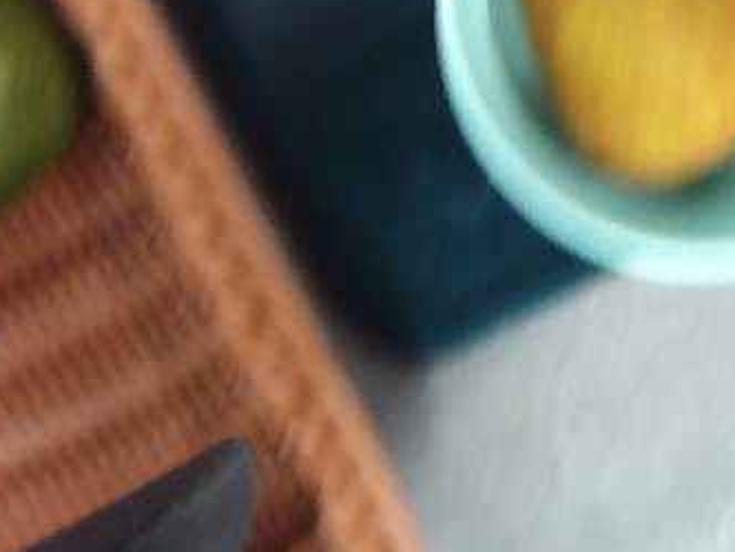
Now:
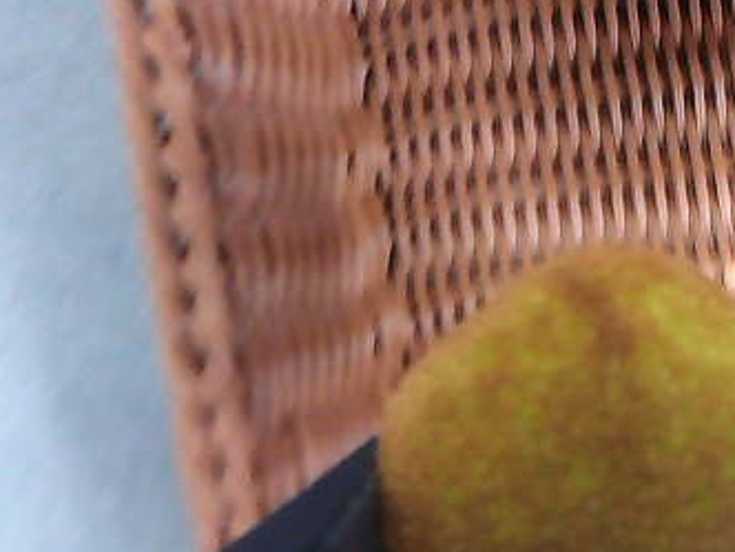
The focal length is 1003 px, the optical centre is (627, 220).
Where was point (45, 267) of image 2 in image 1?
out of view
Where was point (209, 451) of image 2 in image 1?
out of view
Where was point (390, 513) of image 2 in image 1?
on the gripper
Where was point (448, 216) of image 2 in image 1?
out of view
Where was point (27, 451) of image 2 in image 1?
out of view
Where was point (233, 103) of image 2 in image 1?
out of view
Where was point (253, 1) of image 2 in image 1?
out of view
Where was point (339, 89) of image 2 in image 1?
out of view
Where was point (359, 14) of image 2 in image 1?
out of view
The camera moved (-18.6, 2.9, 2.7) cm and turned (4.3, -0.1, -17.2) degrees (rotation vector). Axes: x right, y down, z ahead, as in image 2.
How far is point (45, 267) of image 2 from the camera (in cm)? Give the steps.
Same point in image 1: out of view, so can't triangulate
Estimated depth ≈ 25.7 cm
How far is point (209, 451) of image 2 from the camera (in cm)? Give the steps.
Same point in image 1: out of view, so can't triangulate
Estimated depth ≈ 19.5 cm
